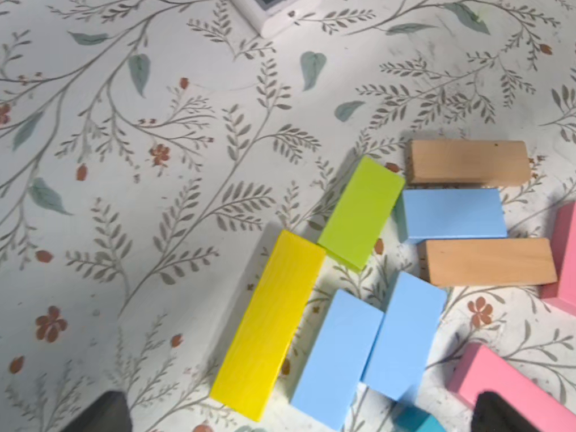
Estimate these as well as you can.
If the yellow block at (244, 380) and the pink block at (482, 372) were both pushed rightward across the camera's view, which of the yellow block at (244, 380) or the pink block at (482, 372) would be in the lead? the pink block
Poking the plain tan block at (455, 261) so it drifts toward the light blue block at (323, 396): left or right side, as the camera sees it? right
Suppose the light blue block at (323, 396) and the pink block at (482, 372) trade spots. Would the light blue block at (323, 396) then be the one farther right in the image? yes
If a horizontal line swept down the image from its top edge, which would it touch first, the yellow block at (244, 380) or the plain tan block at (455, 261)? the plain tan block
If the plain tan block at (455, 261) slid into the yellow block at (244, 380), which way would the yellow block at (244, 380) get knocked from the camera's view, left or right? left
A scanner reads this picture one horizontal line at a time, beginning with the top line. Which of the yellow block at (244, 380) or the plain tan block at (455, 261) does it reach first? the plain tan block
